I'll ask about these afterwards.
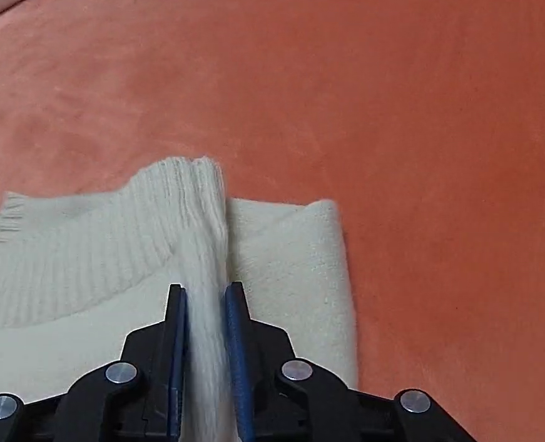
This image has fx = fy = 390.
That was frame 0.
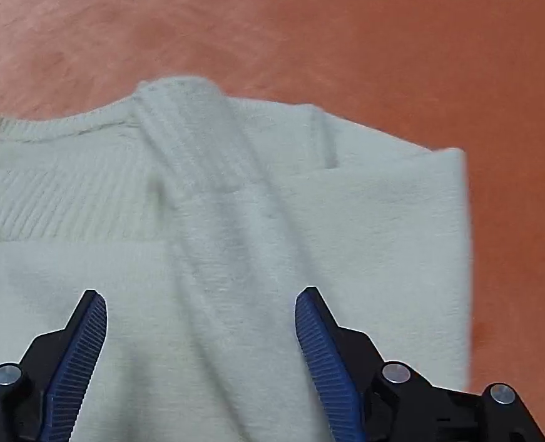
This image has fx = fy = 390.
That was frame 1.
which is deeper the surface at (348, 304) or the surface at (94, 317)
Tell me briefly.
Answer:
Looks like the surface at (348, 304).
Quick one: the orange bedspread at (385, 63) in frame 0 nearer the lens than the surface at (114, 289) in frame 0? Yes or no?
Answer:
No
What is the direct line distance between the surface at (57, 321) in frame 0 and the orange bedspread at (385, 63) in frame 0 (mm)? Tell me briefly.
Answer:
Roughly 261 mm.
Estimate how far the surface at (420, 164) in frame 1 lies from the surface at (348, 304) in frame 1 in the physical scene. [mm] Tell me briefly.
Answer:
Roughly 84 mm in a straight line.
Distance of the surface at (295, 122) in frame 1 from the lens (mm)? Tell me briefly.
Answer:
Somewhere near 220 mm.
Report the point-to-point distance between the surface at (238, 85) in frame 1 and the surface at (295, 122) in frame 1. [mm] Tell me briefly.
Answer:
Somewhere around 71 mm.
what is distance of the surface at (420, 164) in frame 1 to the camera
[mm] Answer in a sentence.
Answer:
That's 194 mm.
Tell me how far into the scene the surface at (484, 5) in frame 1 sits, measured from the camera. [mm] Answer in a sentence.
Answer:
The camera is 312 mm from the surface at (484, 5) in frame 1.
